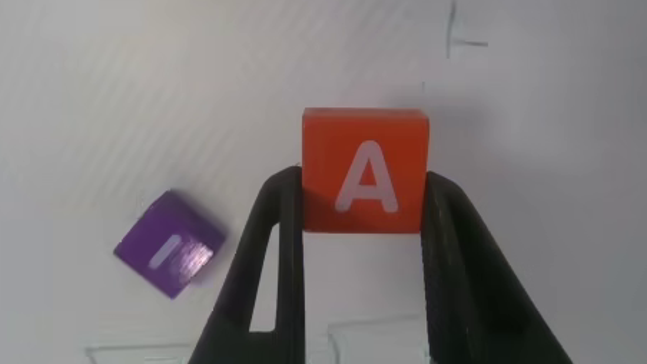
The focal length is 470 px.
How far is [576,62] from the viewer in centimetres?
16.4

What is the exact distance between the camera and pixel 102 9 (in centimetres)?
16.6

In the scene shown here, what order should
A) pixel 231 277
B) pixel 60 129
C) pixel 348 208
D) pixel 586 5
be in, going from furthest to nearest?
pixel 60 129 → pixel 586 5 → pixel 348 208 → pixel 231 277

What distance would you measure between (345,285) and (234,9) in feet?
0.374

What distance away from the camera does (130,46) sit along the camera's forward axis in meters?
0.169

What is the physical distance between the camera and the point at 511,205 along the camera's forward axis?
17.9 cm

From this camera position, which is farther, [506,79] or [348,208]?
[506,79]

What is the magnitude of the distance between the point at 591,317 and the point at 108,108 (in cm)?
21.1

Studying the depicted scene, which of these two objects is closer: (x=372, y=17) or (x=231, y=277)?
(x=231, y=277)

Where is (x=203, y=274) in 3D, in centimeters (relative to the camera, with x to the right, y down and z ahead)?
(-5.0, 3.9, 19.4)

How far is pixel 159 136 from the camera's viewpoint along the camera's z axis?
0.178 metres

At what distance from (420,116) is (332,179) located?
2.6 centimetres

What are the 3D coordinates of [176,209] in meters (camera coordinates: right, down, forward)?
(-0.055, 0.011, 0.174)

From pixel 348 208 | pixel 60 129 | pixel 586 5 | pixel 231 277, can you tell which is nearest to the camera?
pixel 231 277

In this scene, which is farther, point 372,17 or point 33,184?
point 33,184

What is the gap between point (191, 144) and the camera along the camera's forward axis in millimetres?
178

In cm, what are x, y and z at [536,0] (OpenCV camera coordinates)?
(7.2, -6.1, 15.9)

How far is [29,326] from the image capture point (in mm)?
205

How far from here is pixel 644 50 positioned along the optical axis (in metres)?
0.161

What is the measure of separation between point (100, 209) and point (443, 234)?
146 millimetres

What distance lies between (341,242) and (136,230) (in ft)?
0.257

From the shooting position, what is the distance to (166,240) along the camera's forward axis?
6.77 inches

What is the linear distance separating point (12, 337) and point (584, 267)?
0.825 feet
